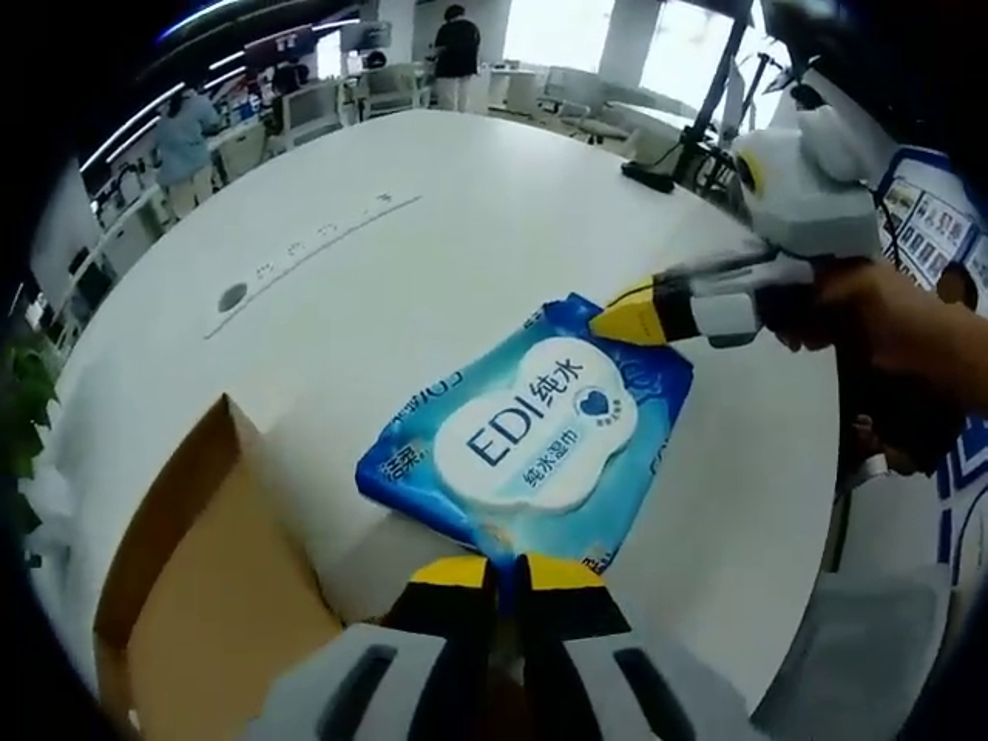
- gripper opening for the blue wet-wipe pack: 11.6cm
- the blue wet-wipe pack distance from viewpoint: 14.9cm
- viewer distance to the white table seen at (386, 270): 25.5cm
- the blue wet-wipe pack seen at (533, 436) → the white table length: 20.7cm
